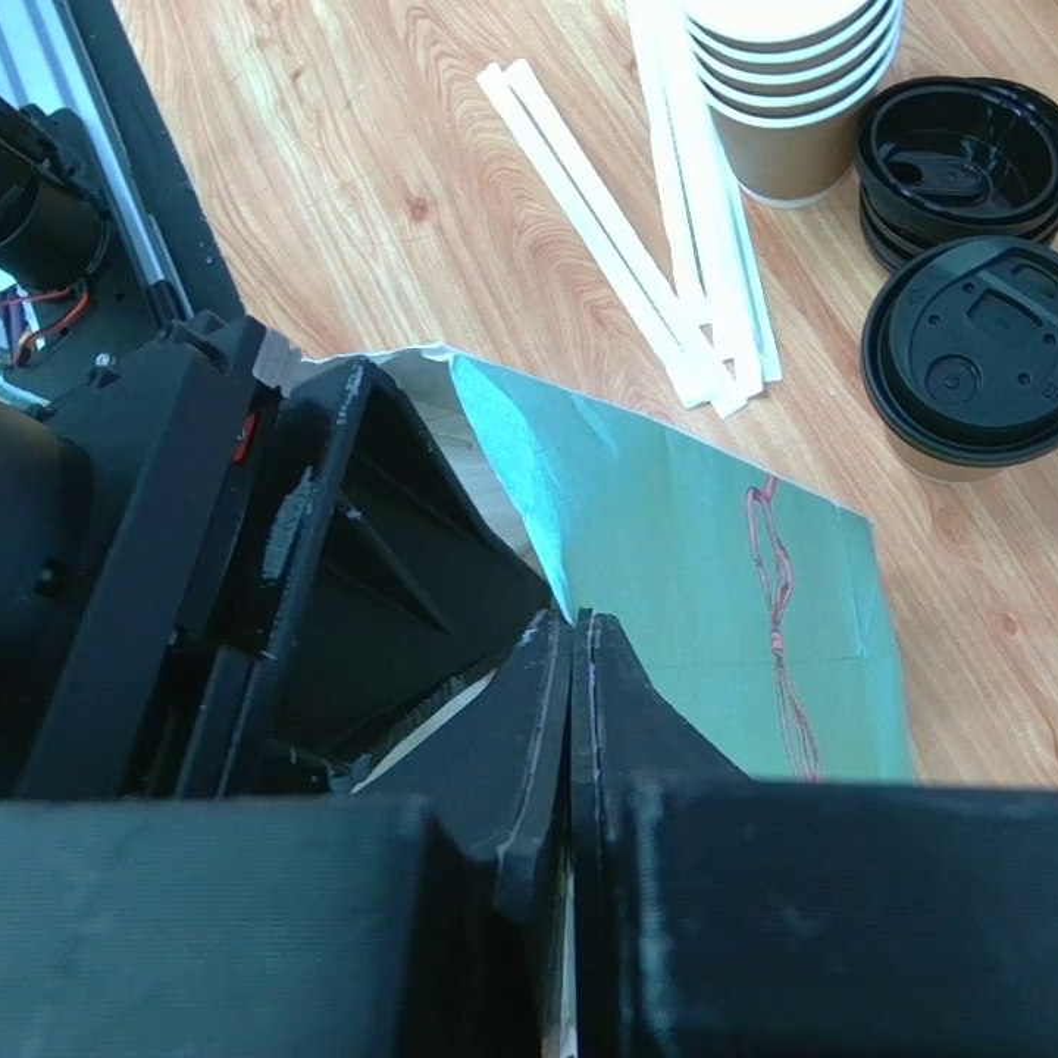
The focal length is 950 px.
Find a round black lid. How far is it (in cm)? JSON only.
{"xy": [991, 343], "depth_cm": 34.1}
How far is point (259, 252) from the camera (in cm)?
55.1
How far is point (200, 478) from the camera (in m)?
0.125
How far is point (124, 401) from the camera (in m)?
0.133
